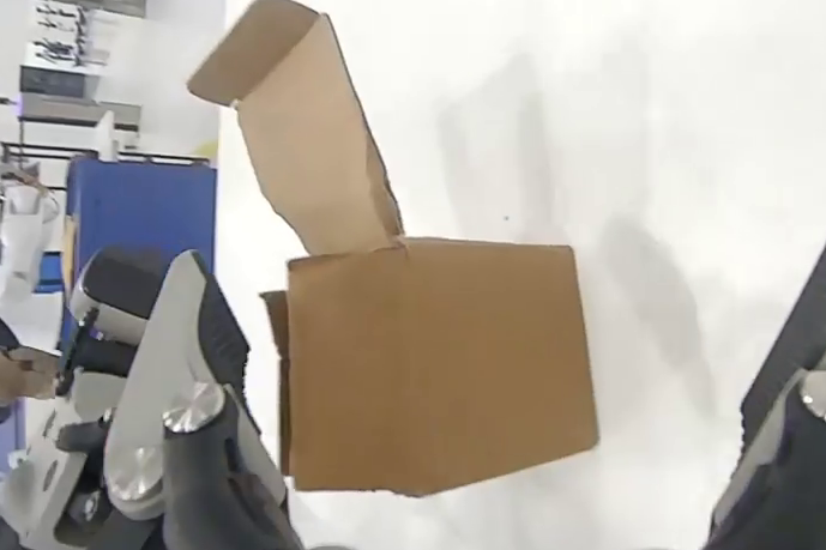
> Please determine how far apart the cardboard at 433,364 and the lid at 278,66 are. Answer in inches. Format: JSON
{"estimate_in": 4.9}
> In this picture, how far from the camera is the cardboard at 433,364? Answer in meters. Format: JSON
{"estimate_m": 0.184}
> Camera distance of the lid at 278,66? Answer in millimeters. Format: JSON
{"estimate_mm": 214}
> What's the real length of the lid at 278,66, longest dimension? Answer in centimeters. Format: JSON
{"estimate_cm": 9.6}
